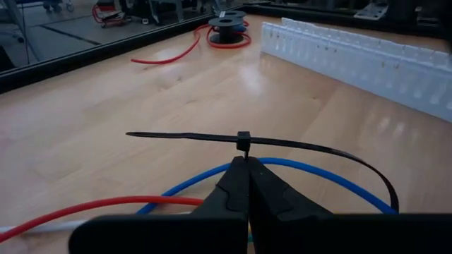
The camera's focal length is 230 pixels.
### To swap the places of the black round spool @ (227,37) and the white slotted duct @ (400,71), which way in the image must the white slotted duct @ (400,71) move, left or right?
Left

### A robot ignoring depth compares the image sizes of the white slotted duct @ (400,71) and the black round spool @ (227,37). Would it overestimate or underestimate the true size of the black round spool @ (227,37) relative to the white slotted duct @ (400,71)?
Underestimate

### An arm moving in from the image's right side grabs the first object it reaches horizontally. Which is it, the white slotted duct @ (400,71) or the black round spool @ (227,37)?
The white slotted duct

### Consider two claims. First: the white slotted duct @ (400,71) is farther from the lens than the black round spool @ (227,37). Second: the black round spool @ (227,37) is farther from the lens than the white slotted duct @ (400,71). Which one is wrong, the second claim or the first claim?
The first claim

